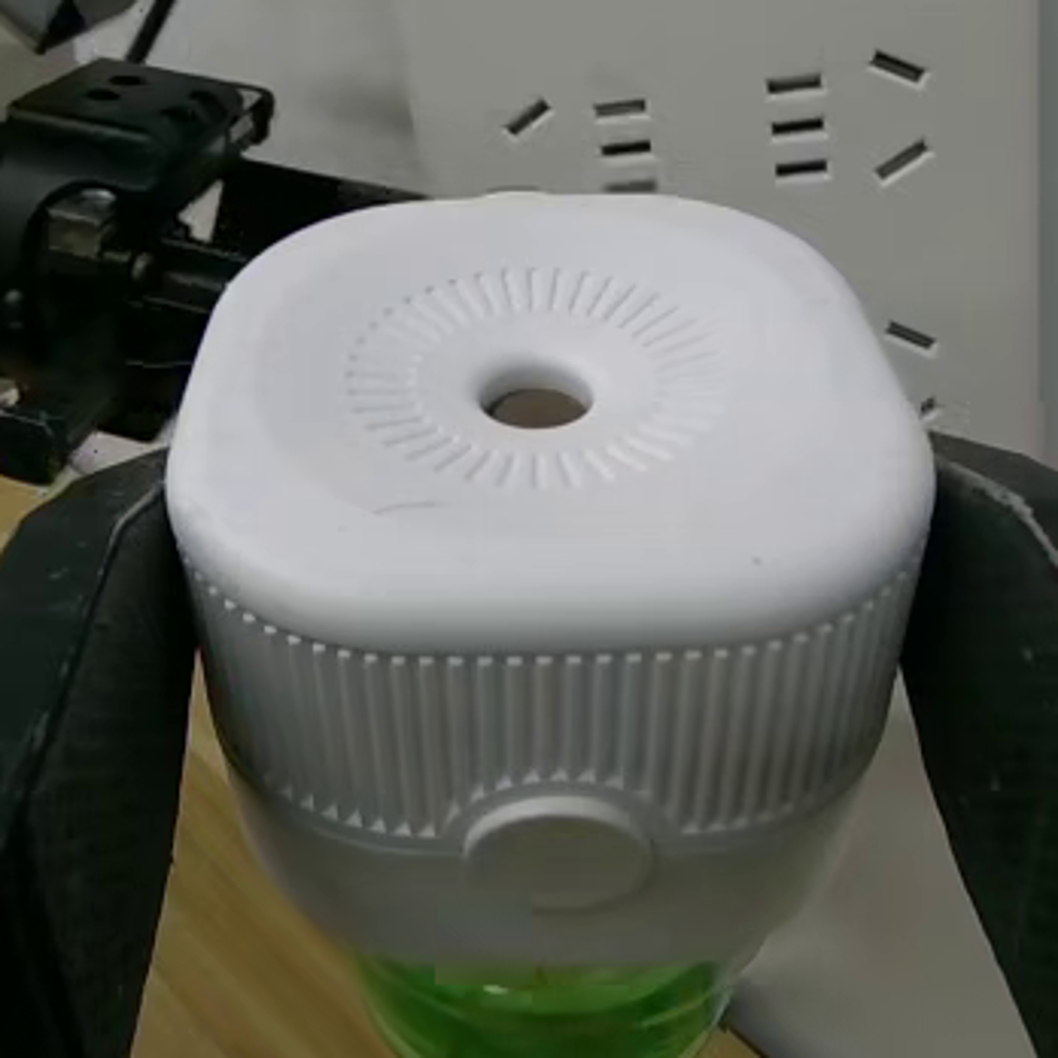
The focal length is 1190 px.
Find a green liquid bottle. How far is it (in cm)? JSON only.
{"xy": [542, 1007], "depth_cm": 9.3}
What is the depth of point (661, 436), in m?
0.086
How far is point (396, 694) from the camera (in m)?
0.074
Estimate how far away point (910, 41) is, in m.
0.169
